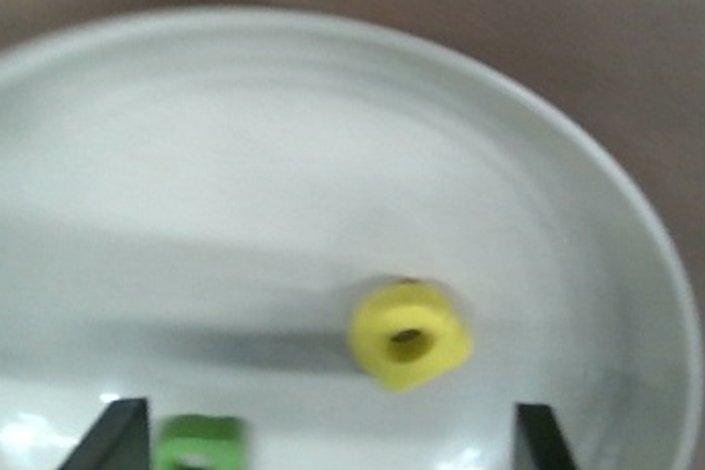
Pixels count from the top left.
1. Are my fingertips within 3 cm of the beige plate at pixel (612, 209)? Reply YES or NO.
NO
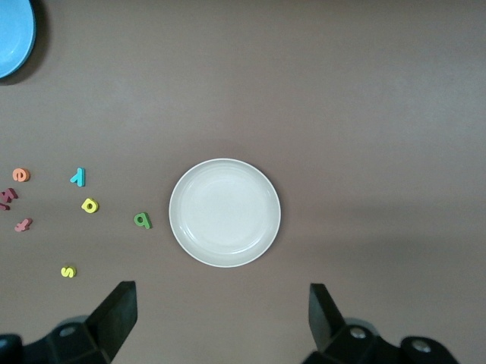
2. Are my fingertips within 80 cm of the beige plate at pixel (225, 213)? Reply YES or NO.
YES
